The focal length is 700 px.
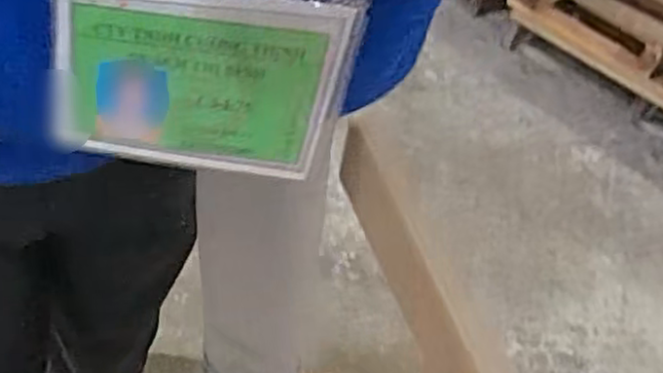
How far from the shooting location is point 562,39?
231.3 cm

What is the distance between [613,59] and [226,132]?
2.111 metres

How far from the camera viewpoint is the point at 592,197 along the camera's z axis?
1869mm

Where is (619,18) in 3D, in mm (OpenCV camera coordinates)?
(755, -448, 2236)

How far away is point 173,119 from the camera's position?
0.248 metres

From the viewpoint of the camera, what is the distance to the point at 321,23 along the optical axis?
0.234 metres

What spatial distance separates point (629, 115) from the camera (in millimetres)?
2160

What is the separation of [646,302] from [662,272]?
0.079 meters

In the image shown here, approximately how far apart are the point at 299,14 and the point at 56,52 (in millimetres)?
81

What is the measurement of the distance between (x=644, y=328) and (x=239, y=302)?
1.344 metres

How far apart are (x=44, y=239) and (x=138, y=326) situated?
0.322 metres

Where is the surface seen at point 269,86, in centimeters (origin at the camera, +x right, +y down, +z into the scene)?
(-2.3, -3.4, 24.5)

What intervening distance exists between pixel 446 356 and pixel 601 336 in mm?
1065

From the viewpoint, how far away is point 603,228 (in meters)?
1.789

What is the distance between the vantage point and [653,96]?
2.068 metres

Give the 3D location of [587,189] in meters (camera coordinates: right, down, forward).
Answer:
(0.588, 0.018, 1.888)

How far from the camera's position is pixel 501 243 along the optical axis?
65.38 inches

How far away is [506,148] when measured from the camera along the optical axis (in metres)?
1.919
